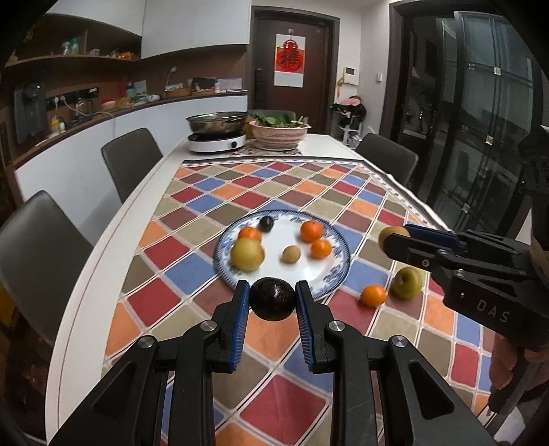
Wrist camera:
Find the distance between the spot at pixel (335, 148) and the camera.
0.940 m
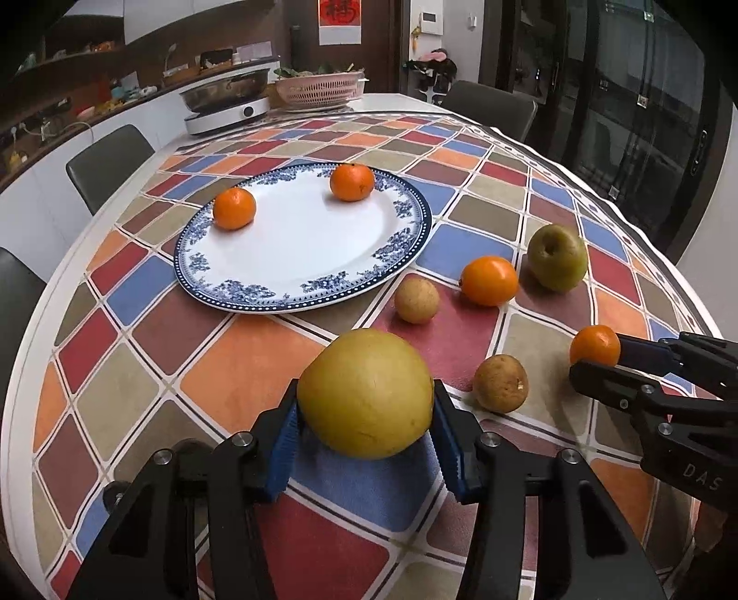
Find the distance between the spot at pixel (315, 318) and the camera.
0.166 m
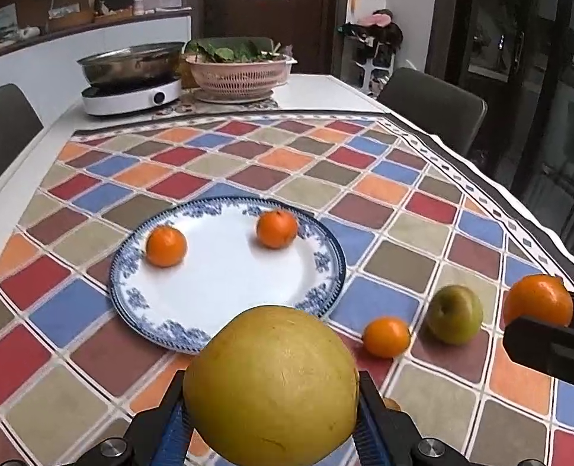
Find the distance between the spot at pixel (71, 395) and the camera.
0.215 m
